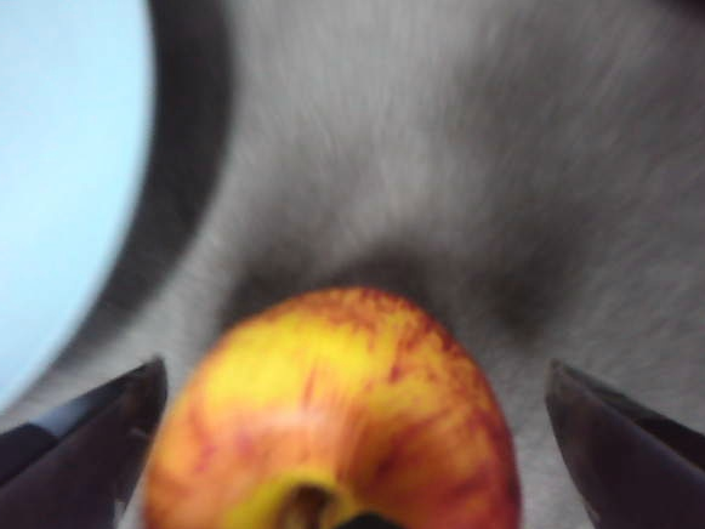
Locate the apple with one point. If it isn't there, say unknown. (331, 434)
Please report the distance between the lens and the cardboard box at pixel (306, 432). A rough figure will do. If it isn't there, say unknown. unknown
